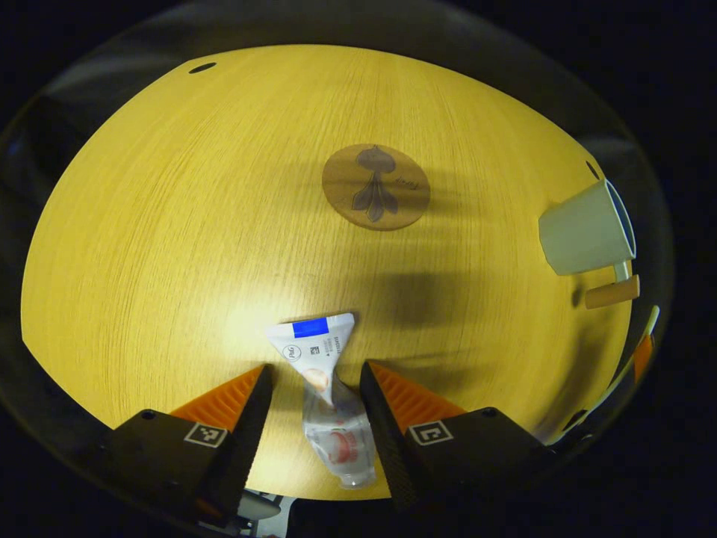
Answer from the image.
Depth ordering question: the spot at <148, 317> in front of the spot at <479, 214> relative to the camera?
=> yep
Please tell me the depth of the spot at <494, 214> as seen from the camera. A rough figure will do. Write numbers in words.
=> twenty centimetres
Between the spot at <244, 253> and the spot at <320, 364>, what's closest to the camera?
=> the spot at <320, 364>
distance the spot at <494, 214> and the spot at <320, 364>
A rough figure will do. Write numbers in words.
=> twenty-one centimetres
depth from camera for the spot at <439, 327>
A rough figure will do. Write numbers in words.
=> seventeen centimetres
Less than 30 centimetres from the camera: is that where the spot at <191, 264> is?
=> yep
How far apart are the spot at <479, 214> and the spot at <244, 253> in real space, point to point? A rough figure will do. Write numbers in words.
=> twenty-one centimetres
